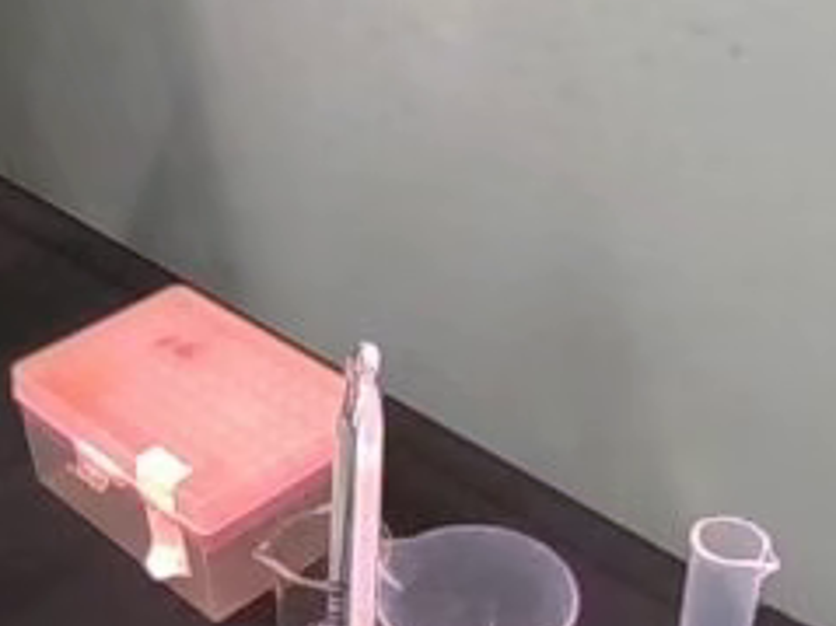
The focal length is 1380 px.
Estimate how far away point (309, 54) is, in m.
0.946
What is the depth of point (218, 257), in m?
1.152
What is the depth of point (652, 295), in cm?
79.9
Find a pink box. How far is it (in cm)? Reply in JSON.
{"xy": [173, 421], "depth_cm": 48.1}
